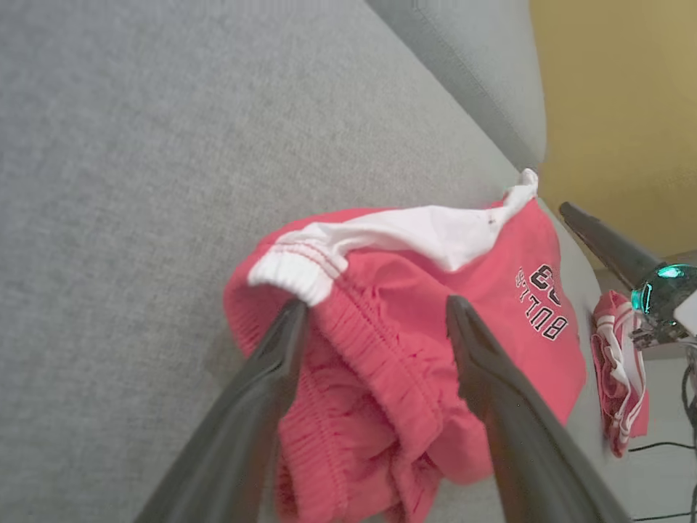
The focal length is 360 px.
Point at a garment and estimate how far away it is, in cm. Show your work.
Location: (618, 358)
Edges: (611, 290), (627, 444)
Size in pixels = √((627 - 611)² + (444 - 290)²) = 155 px
True size ≈ 18.3 cm
Depth = focal length · true size / size in pixels = 360 · 18.3 / 155 = 42.5 cm
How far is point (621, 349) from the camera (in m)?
0.43
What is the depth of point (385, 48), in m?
0.25
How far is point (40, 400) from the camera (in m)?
0.09
